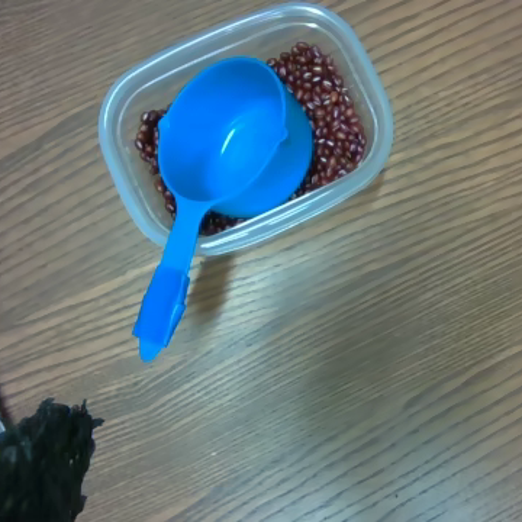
Shift needed to aim at the blue scoop, excluding any forward motion?

left by 2.2 inches and up by 1.0 inches

Could you work out the full three-part move from my fingertips to the bowl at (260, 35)?

left by 1.5 inches, up by 3.0 inches and forward by 9.1 inches

The blue scoop — how far ahead of the fingertips along the approach axis?

8.9 inches

